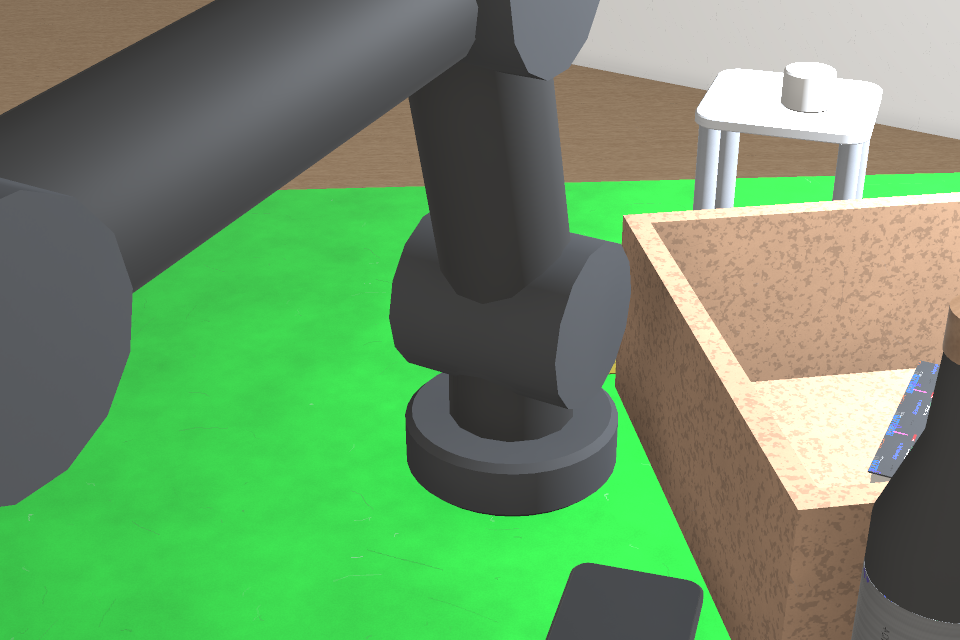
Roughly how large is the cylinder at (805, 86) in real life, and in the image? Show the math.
Physical span ≈ 3.5 cm
Edges: (783, 84), (834, 90)
Span in the image = √((834 − 783)² + (90 − 84)²) = 51 px
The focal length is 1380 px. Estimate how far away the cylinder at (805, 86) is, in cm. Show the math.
Depth = focal length × physical span ÷ span in the image = 1380 × 3.5 ÷ 51 = 94.7 cm
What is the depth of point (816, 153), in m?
3.146
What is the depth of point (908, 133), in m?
3.254
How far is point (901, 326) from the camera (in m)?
0.881
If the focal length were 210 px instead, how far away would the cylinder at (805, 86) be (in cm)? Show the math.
Depth = focal length × physical span ÷ span in the image = 210 × 3.5 ÷ 51 = 14.4 cm
